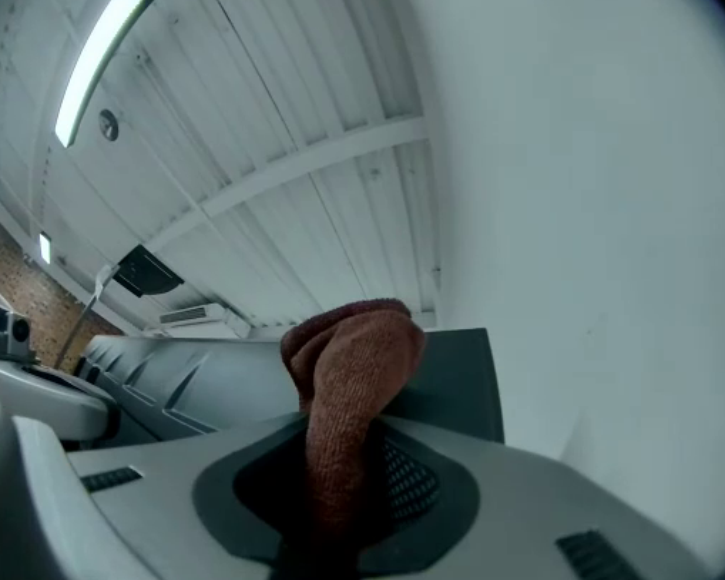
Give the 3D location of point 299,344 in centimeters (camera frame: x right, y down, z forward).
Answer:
(-3.5, 3.0, 11.3)

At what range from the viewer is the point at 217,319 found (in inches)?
83.92

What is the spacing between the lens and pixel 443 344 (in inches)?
6.24

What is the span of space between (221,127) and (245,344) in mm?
1444

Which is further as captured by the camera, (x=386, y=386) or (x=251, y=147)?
(x=251, y=147)

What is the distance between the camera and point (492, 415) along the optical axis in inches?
4.37

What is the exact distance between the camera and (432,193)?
1242 mm

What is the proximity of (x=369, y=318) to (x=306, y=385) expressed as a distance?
50 millimetres

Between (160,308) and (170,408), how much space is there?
12.165 feet

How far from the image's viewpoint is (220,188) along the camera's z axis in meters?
1.26

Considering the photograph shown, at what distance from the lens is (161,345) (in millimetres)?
261

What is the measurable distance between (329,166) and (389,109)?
1.489 feet

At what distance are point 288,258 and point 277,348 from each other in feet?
5.49

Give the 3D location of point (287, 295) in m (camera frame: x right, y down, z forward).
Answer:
(-0.779, 0.055, 2.132)

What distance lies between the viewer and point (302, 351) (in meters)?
0.11

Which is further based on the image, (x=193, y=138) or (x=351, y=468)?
(x=193, y=138)

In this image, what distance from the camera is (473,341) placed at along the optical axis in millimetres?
156

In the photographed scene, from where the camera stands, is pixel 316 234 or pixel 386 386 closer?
pixel 386 386

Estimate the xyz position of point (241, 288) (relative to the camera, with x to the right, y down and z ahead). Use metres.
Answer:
(-1.296, -0.026, 2.098)

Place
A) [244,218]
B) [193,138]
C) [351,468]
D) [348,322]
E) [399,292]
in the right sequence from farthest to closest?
[399,292] > [244,218] > [193,138] > [348,322] > [351,468]

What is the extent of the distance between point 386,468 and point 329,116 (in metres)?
1.33

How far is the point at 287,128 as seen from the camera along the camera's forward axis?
3.274 ft

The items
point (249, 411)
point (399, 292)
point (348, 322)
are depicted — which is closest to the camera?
point (348, 322)
